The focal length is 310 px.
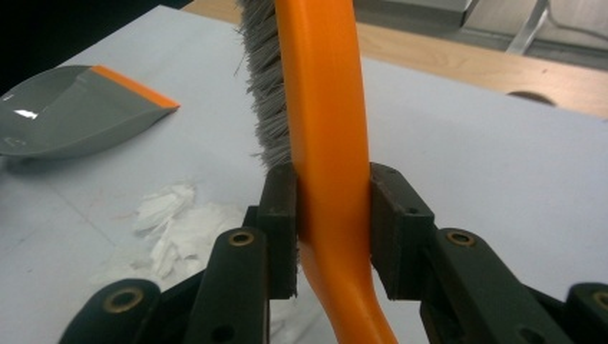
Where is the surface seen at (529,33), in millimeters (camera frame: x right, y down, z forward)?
(985, -601, 1345)

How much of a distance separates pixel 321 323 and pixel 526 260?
134mm

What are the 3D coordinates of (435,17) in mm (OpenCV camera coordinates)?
(672, -785, 1581)

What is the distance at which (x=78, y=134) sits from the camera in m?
0.33

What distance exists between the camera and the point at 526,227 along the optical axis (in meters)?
0.21

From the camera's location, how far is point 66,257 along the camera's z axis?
24.1 cm

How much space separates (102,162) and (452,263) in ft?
1.08

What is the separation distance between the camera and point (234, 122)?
308 mm

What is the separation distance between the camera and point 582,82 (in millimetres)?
307

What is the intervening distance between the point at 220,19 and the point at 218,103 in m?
0.21

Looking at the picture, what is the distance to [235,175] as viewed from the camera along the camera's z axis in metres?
0.27

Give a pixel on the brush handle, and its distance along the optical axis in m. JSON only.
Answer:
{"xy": [326, 144], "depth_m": 0.089}

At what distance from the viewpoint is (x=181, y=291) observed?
0.217 ft

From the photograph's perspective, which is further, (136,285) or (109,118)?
(109,118)

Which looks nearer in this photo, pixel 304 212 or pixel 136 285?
pixel 136 285

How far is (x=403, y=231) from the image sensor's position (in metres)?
0.07

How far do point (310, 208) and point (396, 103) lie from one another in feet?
0.76

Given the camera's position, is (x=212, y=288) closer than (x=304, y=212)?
Yes
